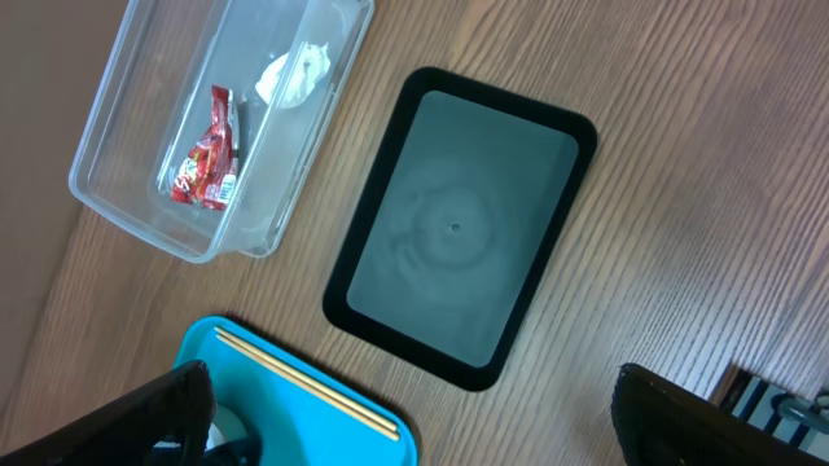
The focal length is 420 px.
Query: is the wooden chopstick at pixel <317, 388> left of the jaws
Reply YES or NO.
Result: YES
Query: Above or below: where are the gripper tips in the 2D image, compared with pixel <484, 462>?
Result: above
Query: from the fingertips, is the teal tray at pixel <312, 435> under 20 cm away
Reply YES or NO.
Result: NO
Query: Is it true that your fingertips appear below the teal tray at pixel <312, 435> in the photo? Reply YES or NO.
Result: NO
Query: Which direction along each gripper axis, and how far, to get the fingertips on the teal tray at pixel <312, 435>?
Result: left by 11.2 cm; down by 33.1 cm; forward by 25.8 cm
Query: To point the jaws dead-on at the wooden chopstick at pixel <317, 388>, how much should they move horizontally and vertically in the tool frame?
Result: left by 10.4 cm; down by 27.7 cm
